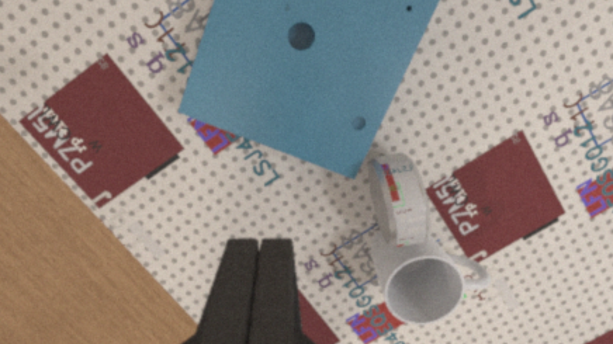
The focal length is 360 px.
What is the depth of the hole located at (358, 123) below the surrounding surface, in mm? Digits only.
5

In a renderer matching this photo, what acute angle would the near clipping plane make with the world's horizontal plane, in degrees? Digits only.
20

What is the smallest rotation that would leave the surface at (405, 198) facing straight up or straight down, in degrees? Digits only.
26

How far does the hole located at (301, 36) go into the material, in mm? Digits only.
25

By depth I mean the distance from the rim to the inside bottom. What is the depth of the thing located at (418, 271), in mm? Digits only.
72

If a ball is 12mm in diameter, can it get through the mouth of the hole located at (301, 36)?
Yes

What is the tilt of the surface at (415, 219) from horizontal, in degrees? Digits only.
1

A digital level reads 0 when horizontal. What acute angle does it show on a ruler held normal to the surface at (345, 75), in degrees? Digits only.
90

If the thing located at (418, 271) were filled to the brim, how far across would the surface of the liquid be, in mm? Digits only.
69

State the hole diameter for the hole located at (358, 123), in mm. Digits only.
13

